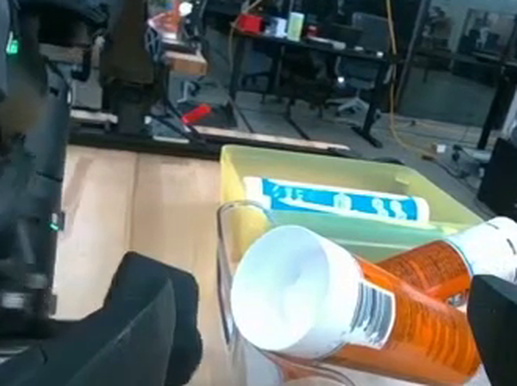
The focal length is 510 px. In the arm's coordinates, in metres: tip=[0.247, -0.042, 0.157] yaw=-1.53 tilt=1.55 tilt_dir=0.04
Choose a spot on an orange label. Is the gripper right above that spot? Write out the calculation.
Orange label: pixel (425, 353)
Where the gripper would land: below the picture
Gap right in the picture ≈ 0.065 m
Gap up in the picture ≈ 0.092 m
Picture right, in the arm's axes = (cos(yaw), sin(yaw)) = (cos(-1.53), sin(-1.53)) = (0.041, -0.999)
Picture up, in the arm's axes = (-sin(yaw), cos(yaw)) = (0.999, 0.041)
Move = gap right × picture right + gap up × picture up = 0.065 × (0.041, -0.999) + 0.092 × (0.999, 0.041) = (0.095, -0.061) m
New position = tip + move = (0.247, -0.042) + (0.095, -0.061) = (0.342, -0.103) m
Distance to move = √(0.095² + (-0.061)²) = 0.113 m
Lined up (within 0.02 m)? 0.113 ≥ 0.02, so no
